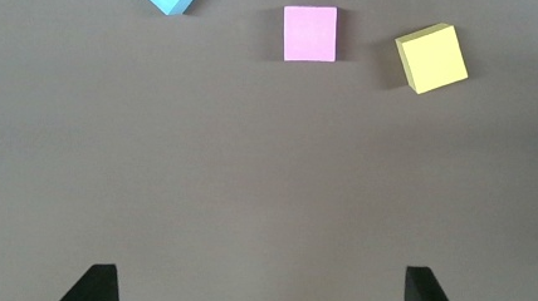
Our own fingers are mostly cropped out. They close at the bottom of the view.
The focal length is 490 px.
How far forward of the tool tip is the yellow block @ (x=431, y=58), along the tool axis? I need it in centimetres. Tell me briefly. Still 40.0 centimetres.
Next target the pink block @ (x=308, y=24): what gripper-frame move gets the fingertips there? I need it in centimetres. Tell me briefly. About 2.9 centimetres right, 12.6 centimetres up and 40.7 centimetres forward.
distance left right from fingers to the yellow block @ (x=431, y=58)? I need it in centimetres. Tell me briefly. Maybe 16.9 centimetres right.
